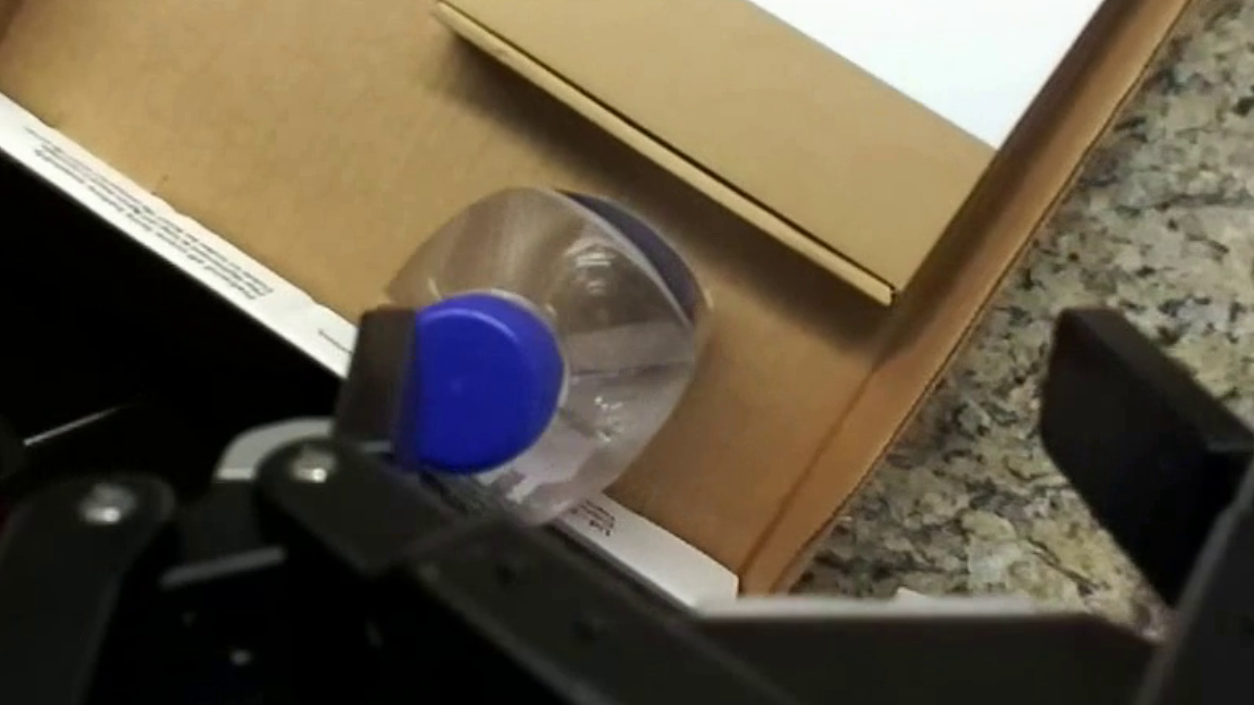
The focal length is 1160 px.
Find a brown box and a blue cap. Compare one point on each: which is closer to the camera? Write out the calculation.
Brown box: at (175, 30), depth ≈ 39.8 cm
Blue cap: at (485, 347), depth ≈ 19.4 cm
Compare the depths: 19.4 < 39.8
Closer: blue cap
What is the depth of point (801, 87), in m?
0.333
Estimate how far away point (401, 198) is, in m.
0.383
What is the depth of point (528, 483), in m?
0.224
